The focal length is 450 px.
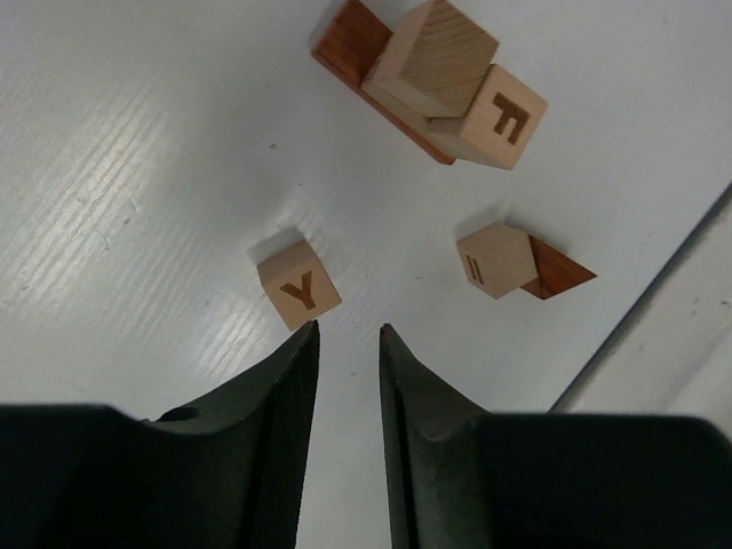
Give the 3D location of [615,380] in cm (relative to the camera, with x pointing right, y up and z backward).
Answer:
(19.9, -8.1, -35.2)

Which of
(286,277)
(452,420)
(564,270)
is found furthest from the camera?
(564,270)

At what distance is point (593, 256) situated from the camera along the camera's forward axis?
1.011 ft

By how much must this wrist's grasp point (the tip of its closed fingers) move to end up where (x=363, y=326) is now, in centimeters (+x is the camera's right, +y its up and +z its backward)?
(0.5, -1.2, -12.0)

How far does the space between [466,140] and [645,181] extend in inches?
7.87

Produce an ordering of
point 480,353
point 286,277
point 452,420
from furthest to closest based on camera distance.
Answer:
1. point 480,353
2. point 286,277
3. point 452,420

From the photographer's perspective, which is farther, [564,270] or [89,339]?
[564,270]

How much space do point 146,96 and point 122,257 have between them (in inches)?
2.98

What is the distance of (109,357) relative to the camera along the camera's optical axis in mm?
228

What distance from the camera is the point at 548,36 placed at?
9.63 inches

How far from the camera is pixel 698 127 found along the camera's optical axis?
29.9 centimetres

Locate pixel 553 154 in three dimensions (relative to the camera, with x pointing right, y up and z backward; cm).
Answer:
(11.5, 7.5, -27.1)

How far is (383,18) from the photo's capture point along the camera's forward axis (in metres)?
0.215

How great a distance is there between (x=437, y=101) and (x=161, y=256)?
0.490ft

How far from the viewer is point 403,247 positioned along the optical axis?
10.24 inches

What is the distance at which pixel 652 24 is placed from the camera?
10.32 inches

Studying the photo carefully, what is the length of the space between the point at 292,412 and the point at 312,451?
8.21 inches

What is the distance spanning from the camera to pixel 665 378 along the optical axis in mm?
372

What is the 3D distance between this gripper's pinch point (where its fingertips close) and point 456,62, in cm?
10.3

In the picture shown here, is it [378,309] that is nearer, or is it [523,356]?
[378,309]

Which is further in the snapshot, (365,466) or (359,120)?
(365,466)

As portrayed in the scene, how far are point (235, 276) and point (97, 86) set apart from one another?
104 mm

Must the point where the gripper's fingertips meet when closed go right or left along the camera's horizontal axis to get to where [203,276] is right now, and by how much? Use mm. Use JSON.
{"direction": "left", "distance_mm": 77}

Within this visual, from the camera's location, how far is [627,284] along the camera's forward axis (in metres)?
0.327

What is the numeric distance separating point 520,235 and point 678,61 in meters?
0.158

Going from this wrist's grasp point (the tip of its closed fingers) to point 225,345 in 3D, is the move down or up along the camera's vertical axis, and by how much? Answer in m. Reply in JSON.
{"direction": "down", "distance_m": 0.020}

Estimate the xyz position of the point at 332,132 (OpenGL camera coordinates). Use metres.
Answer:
(-0.016, 0.073, -0.226)
